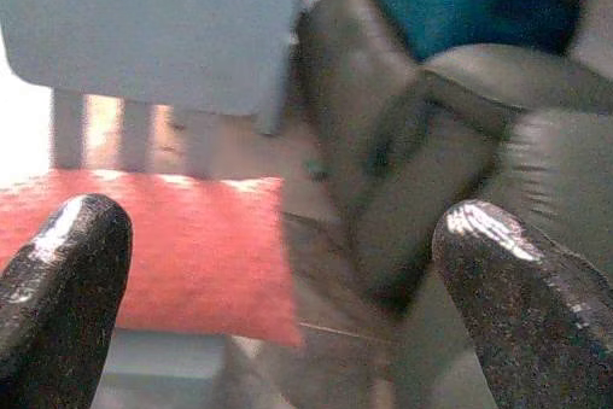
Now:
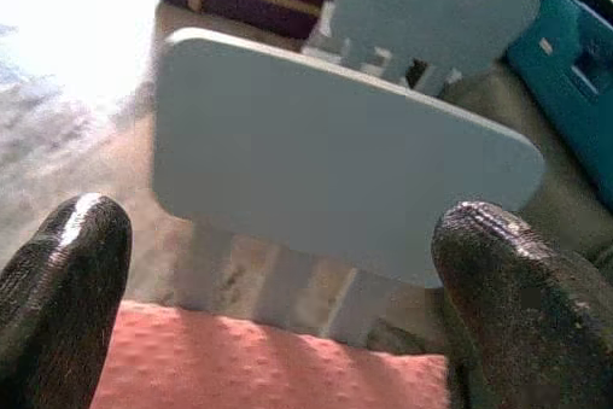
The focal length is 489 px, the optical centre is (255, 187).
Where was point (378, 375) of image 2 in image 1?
[219, 194]
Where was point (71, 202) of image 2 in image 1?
on the gripper
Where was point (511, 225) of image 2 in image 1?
on the gripper
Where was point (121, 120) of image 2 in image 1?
hidden
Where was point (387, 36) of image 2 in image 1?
out of view
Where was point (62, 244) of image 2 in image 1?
on the gripper
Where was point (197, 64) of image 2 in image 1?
out of view
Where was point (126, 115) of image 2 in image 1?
hidden
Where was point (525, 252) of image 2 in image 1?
on the gripper
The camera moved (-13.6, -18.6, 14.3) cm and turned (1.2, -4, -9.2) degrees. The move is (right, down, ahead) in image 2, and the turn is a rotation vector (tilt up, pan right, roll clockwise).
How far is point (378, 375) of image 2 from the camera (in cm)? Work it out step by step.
In image 1: (219, 194)
Lens distortion: small
Without the rotation = (219, 194) rotated by (-1.2, 4, 9.2) degrees = (252, 201)
Shift in y = 201 - 375 = -174 px
Pixels from centre = 201 - 187 = 14 px
Depth = (focal length * move down - pixels from centre * move ahead) / shift = (489 * (-18.6) - 14 * 14.3) / (-174) = (-9095.4 - 200.2) / (-174) = -9295.6 / (-174) = 53.4 cm
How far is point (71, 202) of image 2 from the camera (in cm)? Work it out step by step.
In image 1: it moves with the camera, so can't triangulate
Depth by eye ≈ 9.6 cm
